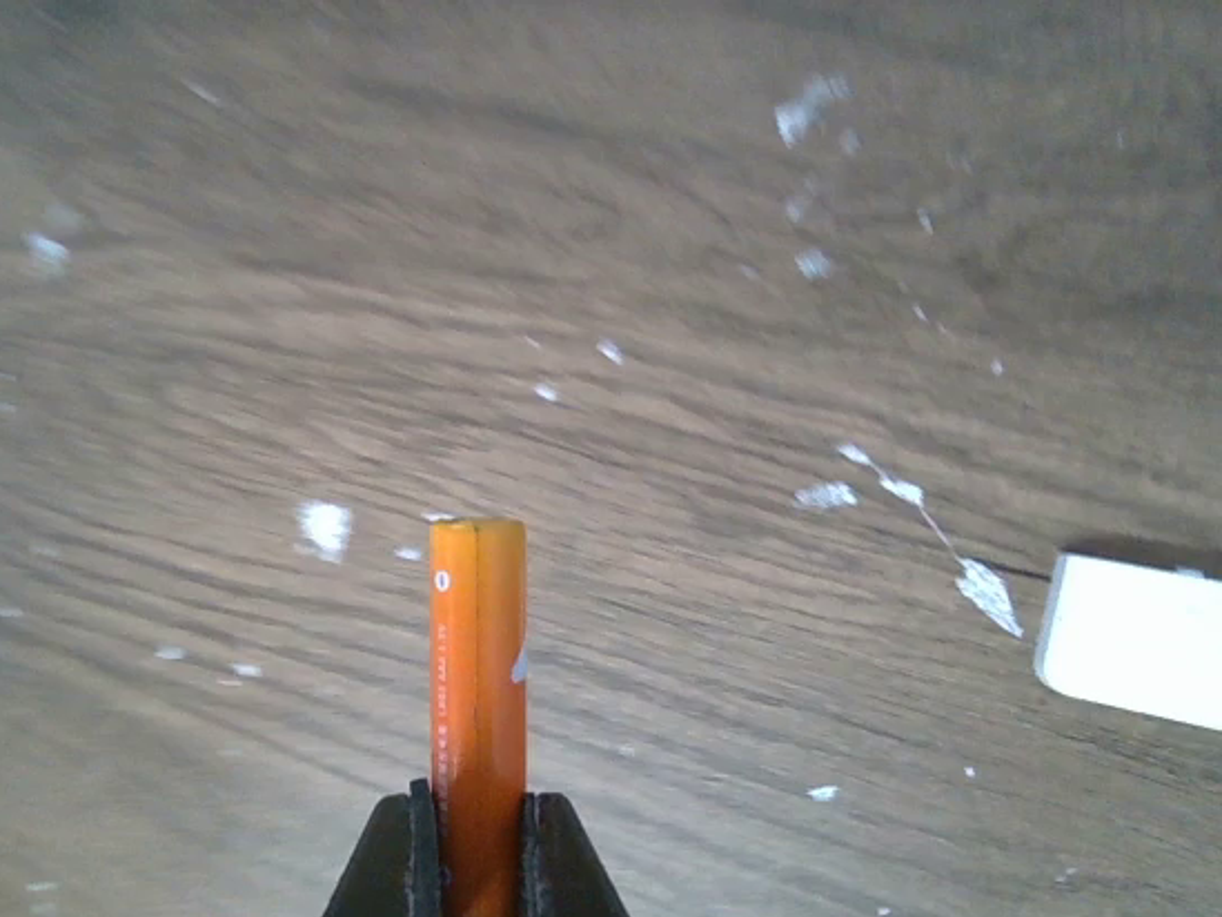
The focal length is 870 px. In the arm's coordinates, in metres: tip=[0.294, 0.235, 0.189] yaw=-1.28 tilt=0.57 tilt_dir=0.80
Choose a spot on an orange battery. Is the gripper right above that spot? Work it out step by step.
Orange battery: at (477, 555)
Where the gripper would land: (519, 847)
Error right in the image: about -0.002 m
Error up in the image: about 0.032 m
Image right, in the arm's axes = (cos(yaw), sin(yaw)) = (cos(-1.28), sin(-1.28)) = (0.287, -0.958)
Image up, in the arm's axes = (-sin(yaw), cos(yaw)) = (0.958, 0.287)
Move = error right * image right + error up * image up = -0.002 * (0.287, -0.958) + 0.032 * (0.958, 0.287) = (0.030, 0.011) m
Target = tip + move = (0.294, 0.235) + (0.030, 0.011) = (0.324, 0.246) m
Length of the move = sqrt(0.030^2 + 0.011^2) = 0.032 m
Lined up (within 0.02 m)? 0.032 >= 0.02, so no
